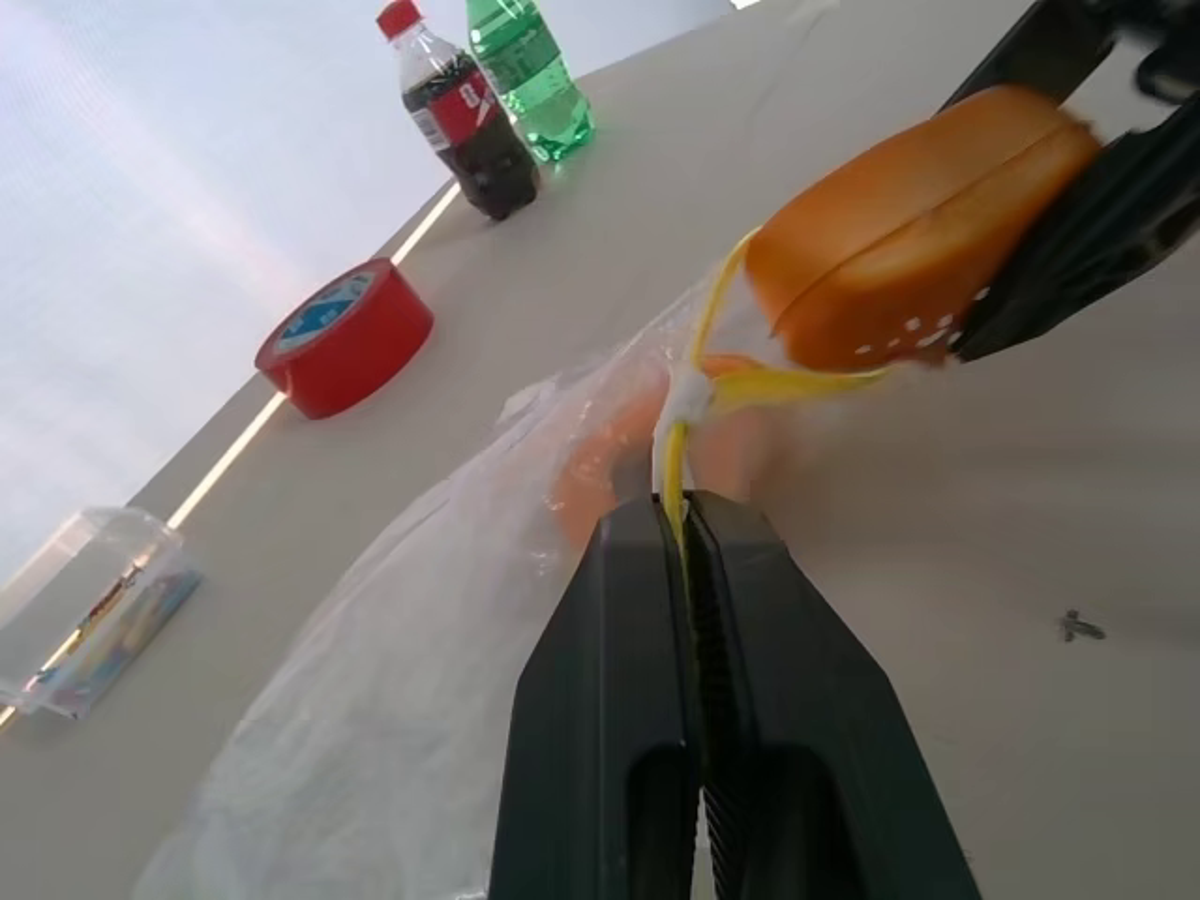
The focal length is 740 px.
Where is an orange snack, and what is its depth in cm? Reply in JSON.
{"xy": [865, 272], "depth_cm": 14.0}
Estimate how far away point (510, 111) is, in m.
0.60
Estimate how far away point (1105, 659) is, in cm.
14.2
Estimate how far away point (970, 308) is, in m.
0.15
